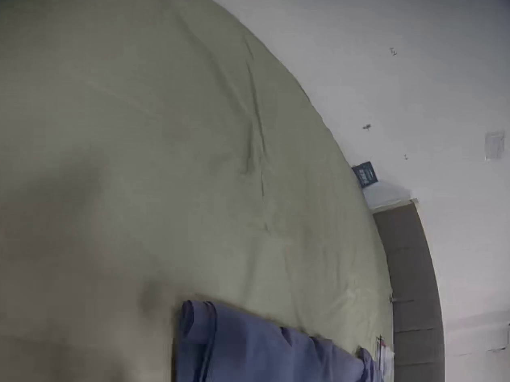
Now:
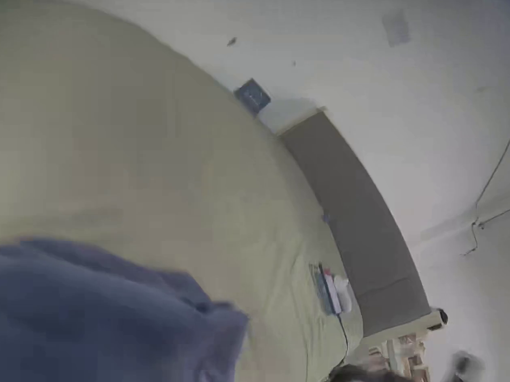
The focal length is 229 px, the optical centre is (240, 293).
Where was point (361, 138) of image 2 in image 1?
[436, 227]
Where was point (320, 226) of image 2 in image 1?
[386, 304]
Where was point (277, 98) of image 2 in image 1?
[383, 181]
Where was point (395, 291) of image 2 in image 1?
[423, 371]
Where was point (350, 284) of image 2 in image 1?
[394, 357]
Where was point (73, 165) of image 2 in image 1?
[323, 269]
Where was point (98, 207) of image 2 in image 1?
[329, 300]
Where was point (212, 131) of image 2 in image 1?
[351, 225]
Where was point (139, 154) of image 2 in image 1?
[336, 259]
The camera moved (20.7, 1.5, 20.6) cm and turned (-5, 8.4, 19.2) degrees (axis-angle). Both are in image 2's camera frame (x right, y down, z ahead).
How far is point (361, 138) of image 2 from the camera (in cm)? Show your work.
In image 1: (436, 227)
Lens distortion: too large to triangulate
Depth by eye ≈ 122.0 cm
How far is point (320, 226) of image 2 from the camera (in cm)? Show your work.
In image 1: (386, 304)
Lens distortion: too large to triangulate
Depth by eye ≈ 80.5 cm
